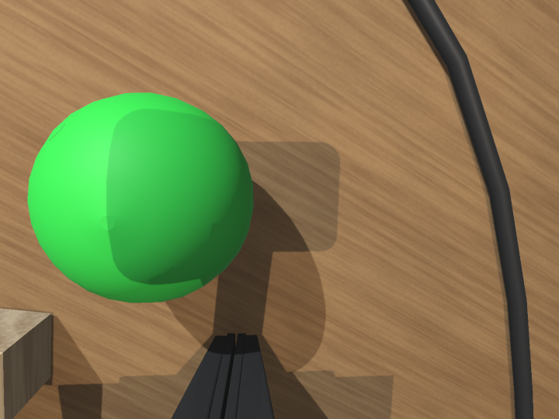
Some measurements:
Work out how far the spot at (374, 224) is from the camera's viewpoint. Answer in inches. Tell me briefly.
Roughly 3.9 inches from the viewpoint.
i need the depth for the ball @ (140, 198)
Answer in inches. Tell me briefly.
Roughly 2.1 inches.
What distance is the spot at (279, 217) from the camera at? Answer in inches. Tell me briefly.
It's 3.8 inches away.
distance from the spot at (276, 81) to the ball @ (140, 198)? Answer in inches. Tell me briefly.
2.1 inches
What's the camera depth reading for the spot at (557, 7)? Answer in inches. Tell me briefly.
Roughly 3.5 inches.
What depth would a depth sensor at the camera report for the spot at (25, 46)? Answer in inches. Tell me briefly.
It's roughly 3.4 inches from the lens.
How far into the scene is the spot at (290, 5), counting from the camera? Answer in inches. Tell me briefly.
Close to 3.4 inches.
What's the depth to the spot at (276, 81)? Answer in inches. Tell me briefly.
3.5 inches or so.
